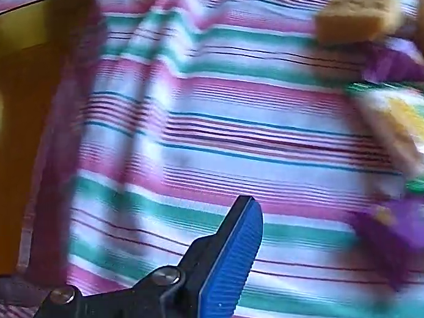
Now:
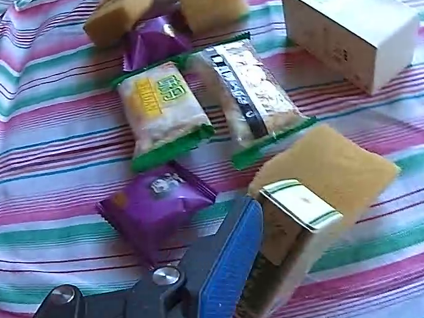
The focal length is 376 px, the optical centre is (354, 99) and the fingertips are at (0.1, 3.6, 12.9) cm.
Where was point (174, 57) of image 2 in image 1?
[415, 84]
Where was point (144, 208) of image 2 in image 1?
[414, 231]
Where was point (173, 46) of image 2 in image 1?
[414, 72]
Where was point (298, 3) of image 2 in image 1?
out of view
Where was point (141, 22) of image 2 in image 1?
[386, 37]
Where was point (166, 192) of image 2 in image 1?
out of view
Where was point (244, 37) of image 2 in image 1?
out of view
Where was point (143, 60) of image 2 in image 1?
[385, 76]
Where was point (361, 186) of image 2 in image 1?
out of view
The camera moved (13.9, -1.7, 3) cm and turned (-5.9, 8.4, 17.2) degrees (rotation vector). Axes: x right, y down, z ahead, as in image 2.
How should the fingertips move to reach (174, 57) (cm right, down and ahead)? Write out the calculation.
Match in image 1: (415, 84)
Lens distortion: too large to triangulate
Depth ≈ 27.8 cm
Right of the camera ≈ -14.6 cm
Down from the camera ≈ -3.4 cm
From the fingertips = (right, down, depth) − fingertips = (-14.6, -3.4, 27.8) − (0.1, 3.6, 12.9) = (-14.7, -7.0, 14.9) cm
If I closed now, would that point be between the fingertips? no
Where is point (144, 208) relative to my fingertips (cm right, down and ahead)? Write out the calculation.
Match in image 1: (414, 231)
Lens distortion: too large to triangulate
Depth ≈ 18.1 cm
Right of the camera ≈ -11.8 cm
Down from the camera ≈ 6.1 cm
From the fingertips = (right, down, depth) − fingertips = (-11.8, 6.1, 18.1) − (0.1, 3.6, 12.9) = (-11.9, 2.5, 5.2) cm
If I closed now, would that point be between the fingertips? no
